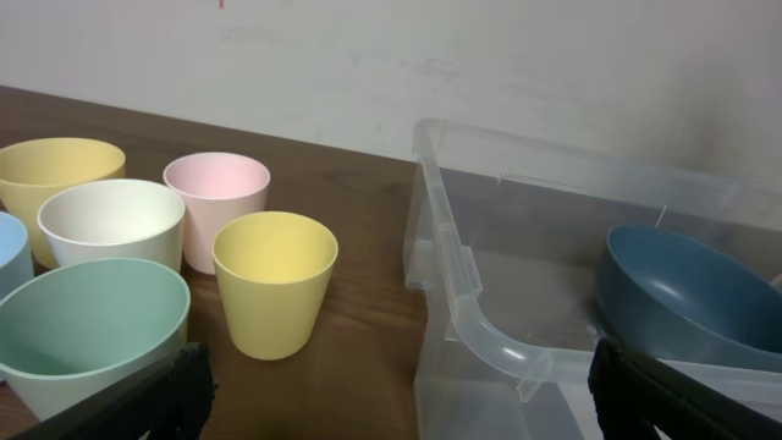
**Question:** Which is closer to where the photo was taken from, the blue bowl at (655, 275) or the yellow cup at (275, 249)? Return JSON.
**Answer:** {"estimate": "yellow cup"}

**Question:** Can I get the width of the yellow cup at (275, 249) (m)? Return JSON.
**Answer:** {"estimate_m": 0.071}

**Question:** Give the 3D distance separating the yellow cup at (275, 249) and the blue bowl at (655, 275). [m] Return JSON.
**Answer:** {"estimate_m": 0.384}

